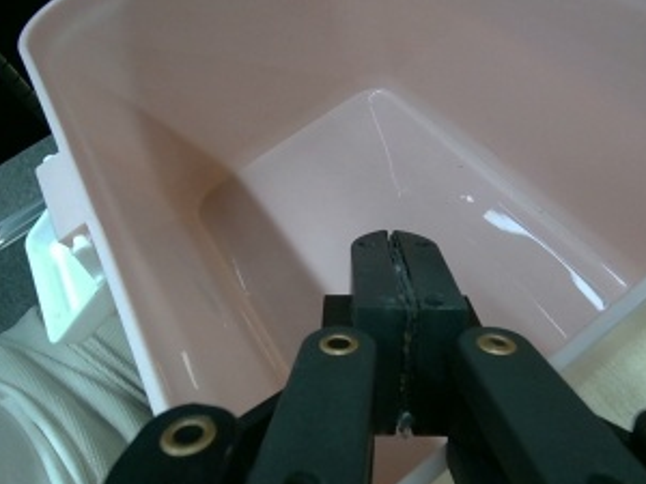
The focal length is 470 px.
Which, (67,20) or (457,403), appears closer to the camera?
(457,403)

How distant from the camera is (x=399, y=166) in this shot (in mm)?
262

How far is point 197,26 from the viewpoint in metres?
0.222

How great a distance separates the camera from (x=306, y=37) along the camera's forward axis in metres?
0.253

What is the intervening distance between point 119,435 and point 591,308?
0.284 metres

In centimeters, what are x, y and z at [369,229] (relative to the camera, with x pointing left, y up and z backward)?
(-2.5, 0.7, -24.7)

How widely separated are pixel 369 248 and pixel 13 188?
4.986 ft

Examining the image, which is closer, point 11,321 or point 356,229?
point 356,229

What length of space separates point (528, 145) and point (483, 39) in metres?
0.051

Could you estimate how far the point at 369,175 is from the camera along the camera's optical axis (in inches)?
10.43

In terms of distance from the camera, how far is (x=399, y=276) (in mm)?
89

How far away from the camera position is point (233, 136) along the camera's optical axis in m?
0.272

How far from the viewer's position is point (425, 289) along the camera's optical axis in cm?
8.2

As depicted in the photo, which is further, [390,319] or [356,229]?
[356,229]

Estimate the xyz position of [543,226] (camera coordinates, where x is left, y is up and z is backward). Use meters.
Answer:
(-0.107, 0.007, -0.220)

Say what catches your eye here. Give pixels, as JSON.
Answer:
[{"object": "white latch", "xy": [67, 274]}]

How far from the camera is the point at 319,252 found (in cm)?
24.7

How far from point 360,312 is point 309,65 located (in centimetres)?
21.9
